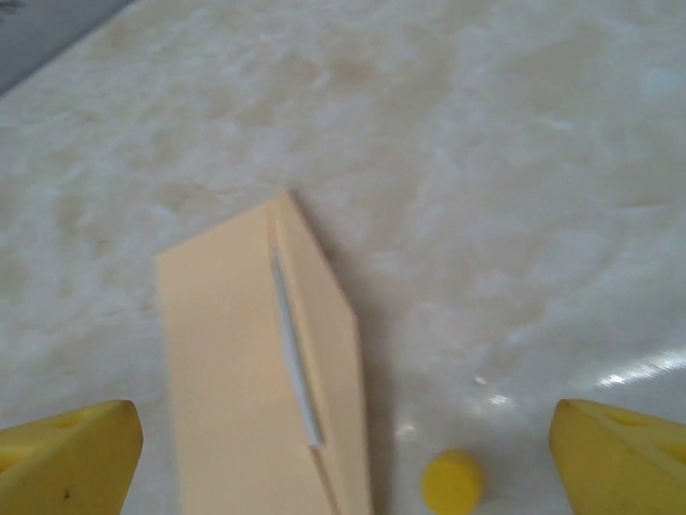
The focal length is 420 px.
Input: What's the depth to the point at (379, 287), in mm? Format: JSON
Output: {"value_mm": 244}
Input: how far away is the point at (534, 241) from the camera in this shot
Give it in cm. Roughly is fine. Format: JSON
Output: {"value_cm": 22}
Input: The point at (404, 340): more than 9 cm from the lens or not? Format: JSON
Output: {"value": true}
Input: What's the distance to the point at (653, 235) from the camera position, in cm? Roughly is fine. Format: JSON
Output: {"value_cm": 20}
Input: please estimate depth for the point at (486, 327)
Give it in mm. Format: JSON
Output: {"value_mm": 216}
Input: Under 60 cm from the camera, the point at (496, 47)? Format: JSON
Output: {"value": true}
